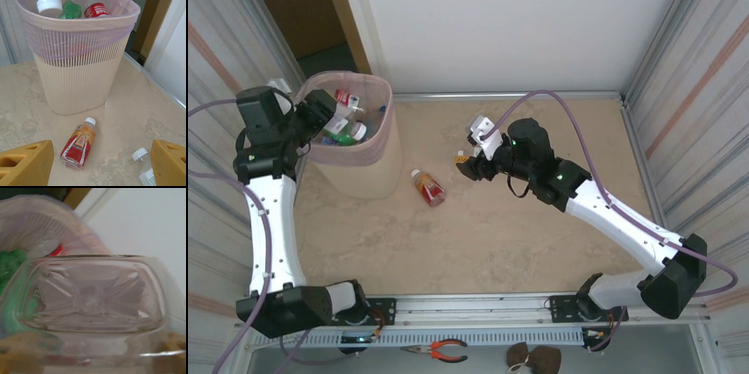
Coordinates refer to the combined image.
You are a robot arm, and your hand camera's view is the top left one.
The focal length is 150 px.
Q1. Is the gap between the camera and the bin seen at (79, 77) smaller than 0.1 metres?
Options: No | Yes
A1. No

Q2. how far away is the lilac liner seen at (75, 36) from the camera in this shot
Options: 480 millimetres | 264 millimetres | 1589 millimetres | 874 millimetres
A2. 264 millimetres

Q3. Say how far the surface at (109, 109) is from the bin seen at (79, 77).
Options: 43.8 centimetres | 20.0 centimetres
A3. 20.0 centimetres

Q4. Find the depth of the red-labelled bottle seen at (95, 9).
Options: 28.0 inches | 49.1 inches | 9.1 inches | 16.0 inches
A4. 16.0 inches

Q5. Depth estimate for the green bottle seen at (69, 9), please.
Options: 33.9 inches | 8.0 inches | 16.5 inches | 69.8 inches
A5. 16.5 inches

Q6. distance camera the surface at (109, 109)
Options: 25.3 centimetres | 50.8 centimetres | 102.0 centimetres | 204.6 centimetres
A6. 50.8 centimetres

